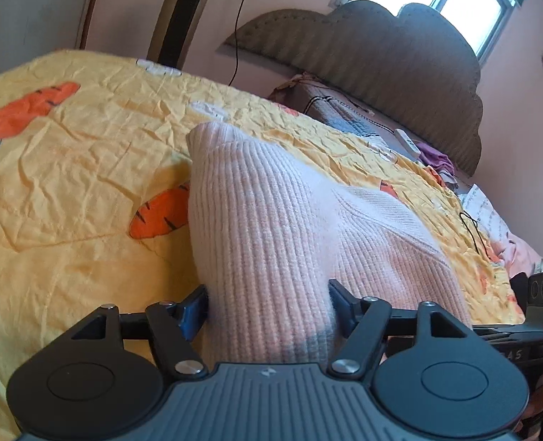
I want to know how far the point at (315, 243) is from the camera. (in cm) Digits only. 14.0
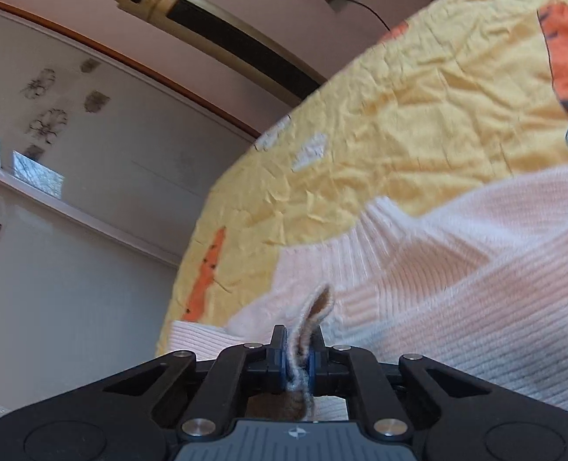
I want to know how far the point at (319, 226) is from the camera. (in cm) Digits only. 31.9
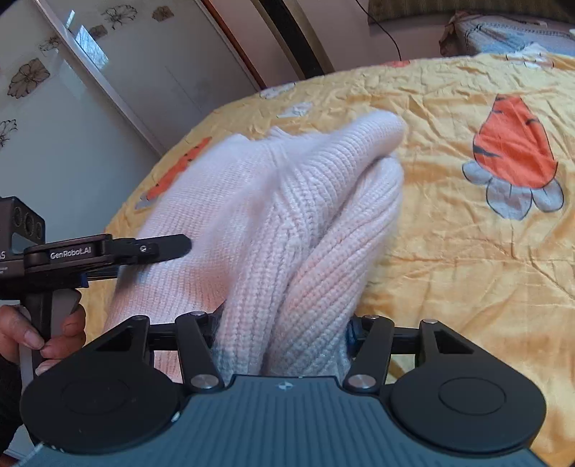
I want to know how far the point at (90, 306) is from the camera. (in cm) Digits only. 34.8
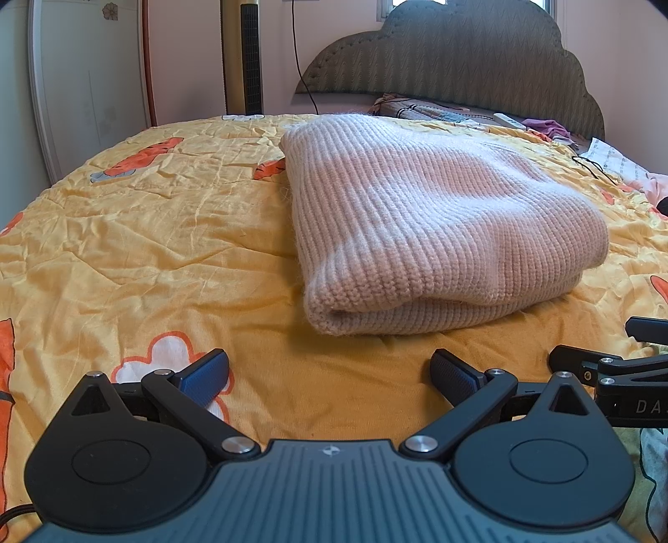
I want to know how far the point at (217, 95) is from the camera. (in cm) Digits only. 117.6
